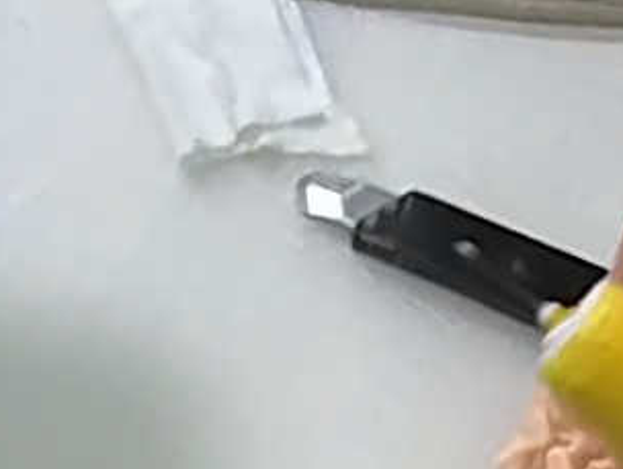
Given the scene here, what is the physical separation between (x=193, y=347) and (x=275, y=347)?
1.5cm

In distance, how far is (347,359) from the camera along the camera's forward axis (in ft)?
0.76

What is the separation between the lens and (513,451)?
22.1cm

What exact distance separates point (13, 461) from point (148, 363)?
0.03m

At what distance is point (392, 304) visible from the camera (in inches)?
9.28

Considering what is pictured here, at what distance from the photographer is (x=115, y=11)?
0.846 ft

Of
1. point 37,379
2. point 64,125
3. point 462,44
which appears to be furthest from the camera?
point 462,44

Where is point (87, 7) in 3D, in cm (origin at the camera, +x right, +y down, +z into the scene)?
(-4.7, -4.8, 25.9)

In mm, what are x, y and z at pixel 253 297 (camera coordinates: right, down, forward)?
(-11, 12, 235)

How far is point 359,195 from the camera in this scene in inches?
9.52

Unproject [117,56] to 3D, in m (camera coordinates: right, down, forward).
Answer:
(-0.040, -0.036, 0.253)

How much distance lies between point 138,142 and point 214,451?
0.204ft

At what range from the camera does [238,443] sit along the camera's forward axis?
0.22 meters

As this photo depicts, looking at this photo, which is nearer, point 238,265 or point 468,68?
point 238,265

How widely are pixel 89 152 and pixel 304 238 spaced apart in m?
0.04

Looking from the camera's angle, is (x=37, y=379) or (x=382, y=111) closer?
(x=37, y=379)

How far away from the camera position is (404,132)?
0.26 m

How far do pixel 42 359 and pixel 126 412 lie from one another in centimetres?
1.8

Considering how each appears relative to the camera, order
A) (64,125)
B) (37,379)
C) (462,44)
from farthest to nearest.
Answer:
(462,44), (64,125), (37,379)

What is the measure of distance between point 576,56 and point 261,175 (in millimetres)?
80

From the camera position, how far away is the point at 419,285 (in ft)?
0.78

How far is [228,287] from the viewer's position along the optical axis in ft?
0.77
